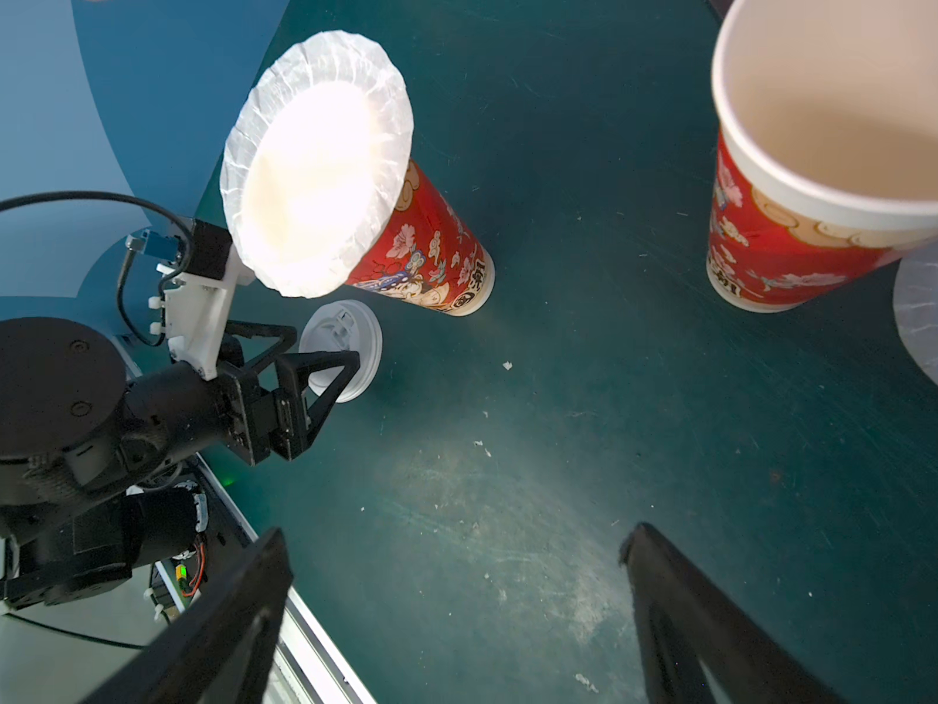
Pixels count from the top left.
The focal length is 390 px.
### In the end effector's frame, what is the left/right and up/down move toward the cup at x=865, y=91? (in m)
0.113m to the right and 0.096m up

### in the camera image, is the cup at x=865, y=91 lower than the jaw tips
no

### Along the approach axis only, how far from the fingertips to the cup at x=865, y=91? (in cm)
6.2cm

